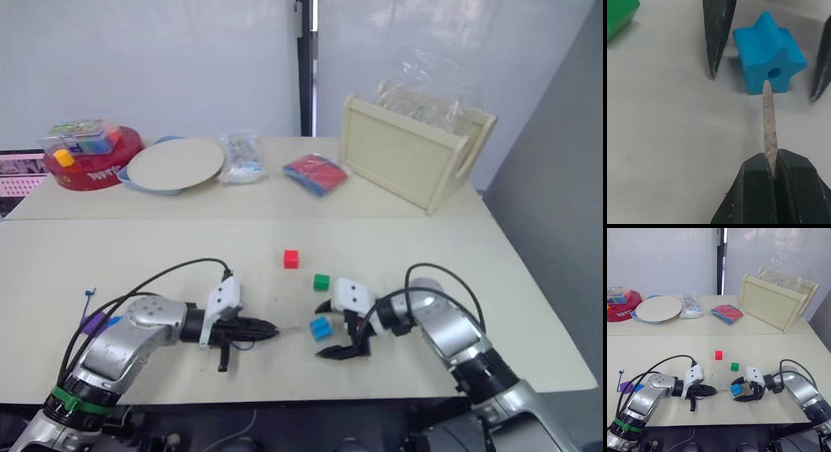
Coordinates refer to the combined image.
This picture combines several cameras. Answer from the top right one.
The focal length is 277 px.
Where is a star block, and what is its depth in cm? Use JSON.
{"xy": [768, 62], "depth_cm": 13.2}
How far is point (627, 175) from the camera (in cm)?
11.6
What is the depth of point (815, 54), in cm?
17.9
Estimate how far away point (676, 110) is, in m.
0.14
